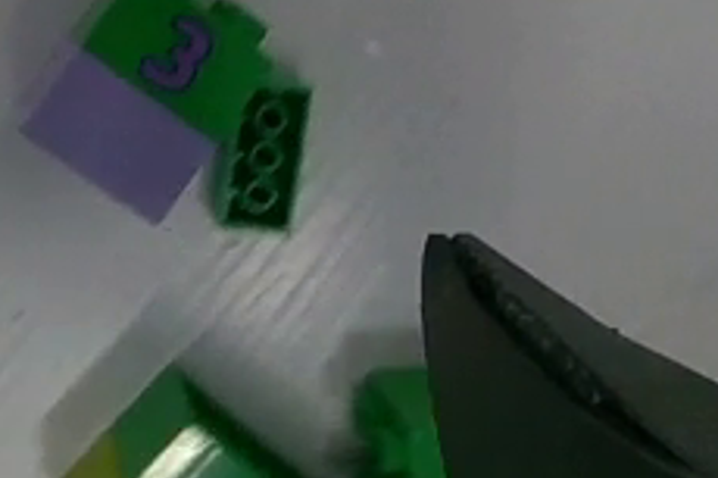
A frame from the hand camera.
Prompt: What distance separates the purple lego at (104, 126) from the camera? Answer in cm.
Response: 22.5 centimeters

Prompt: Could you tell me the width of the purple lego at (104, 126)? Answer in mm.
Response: 18 millimeters

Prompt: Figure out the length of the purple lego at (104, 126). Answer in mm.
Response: 31 millimeters

